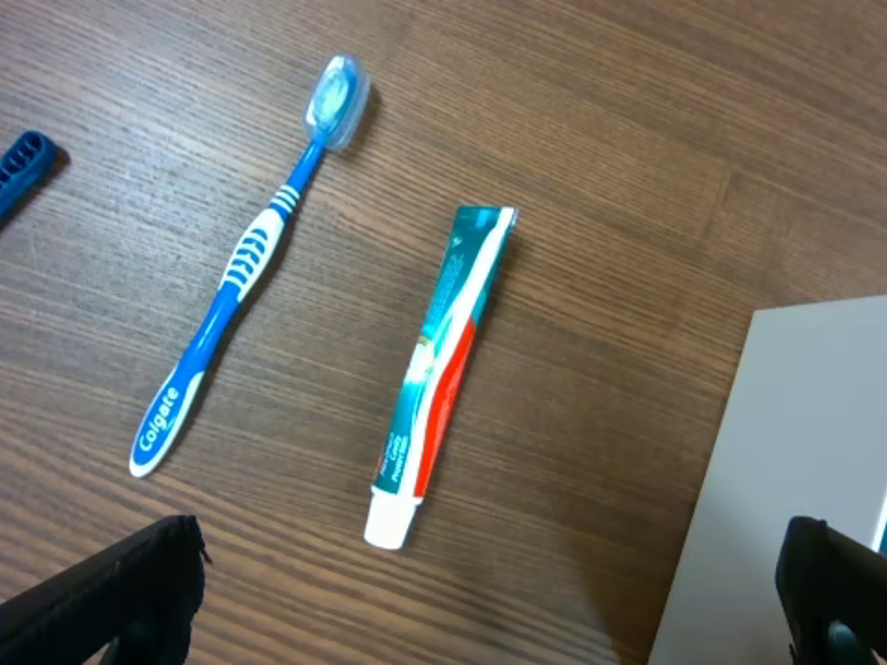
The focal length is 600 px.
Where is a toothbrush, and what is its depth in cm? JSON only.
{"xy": [339, 95], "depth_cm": 23.3}
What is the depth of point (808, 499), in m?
0.21
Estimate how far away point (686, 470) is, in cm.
27.4
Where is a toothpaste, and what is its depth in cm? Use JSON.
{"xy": [483, 224], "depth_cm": 24.5}
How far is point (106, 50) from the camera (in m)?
0.24
